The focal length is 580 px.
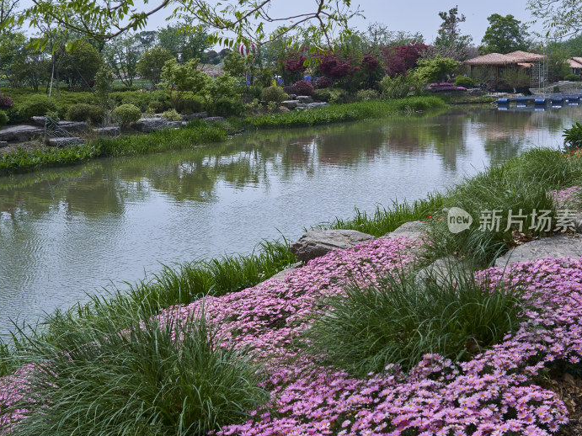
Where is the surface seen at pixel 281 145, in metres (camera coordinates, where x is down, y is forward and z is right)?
(-2.26, 18.04, -0.29)

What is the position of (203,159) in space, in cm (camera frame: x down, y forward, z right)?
(-155, 1548, -232)

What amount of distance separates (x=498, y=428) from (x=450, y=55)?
48.2 m

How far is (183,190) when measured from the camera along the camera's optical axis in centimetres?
1142

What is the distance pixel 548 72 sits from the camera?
4766 centimetres

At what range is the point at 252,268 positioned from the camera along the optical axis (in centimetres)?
571

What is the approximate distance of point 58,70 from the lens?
2462 centimetres

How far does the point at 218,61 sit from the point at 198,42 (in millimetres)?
30879

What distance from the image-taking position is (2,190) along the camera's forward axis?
12.1 m

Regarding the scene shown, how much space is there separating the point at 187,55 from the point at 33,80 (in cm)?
1029

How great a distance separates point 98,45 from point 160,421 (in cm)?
2888

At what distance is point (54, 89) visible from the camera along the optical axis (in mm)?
24221

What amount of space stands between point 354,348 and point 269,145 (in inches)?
612

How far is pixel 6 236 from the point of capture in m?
8.55

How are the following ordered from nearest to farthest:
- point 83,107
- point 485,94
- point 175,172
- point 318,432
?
point 318,432, point 175,172, point 83,107, point 485,94

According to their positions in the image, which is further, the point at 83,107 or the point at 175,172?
the point at 83,107

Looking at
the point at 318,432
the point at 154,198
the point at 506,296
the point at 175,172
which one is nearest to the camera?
the point at 318,432

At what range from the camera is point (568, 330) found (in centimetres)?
288

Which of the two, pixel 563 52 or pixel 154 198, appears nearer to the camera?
pixel 154 198

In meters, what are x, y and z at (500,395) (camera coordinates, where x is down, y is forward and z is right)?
(0.73, 2.39, 0.87)

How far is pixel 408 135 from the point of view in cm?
1931

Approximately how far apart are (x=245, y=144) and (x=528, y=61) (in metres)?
33.6

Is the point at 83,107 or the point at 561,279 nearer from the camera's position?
the point at 561,279
